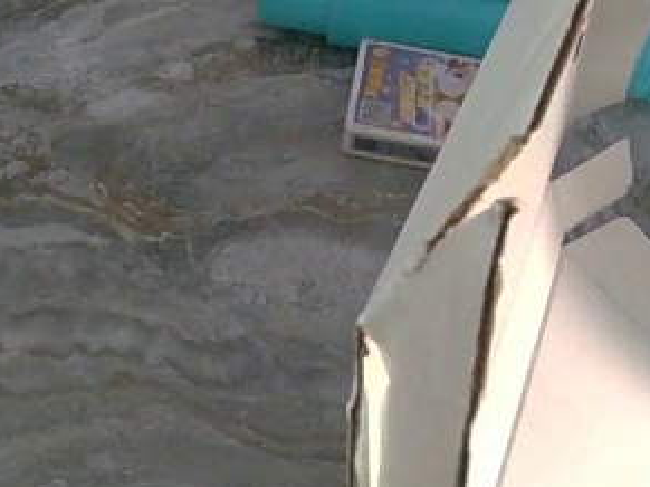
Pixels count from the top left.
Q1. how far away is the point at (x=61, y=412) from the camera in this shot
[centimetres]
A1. 33.1 centimetres

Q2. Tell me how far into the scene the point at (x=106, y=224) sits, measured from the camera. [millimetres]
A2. 381 millimetres

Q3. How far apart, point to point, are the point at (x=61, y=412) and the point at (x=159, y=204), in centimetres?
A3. 10.4 centimetres

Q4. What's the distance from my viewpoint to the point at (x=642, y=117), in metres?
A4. 0.449 metres

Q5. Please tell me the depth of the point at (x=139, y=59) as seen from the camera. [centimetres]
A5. 43.6 centimetres

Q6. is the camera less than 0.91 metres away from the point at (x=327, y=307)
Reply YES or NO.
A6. YES

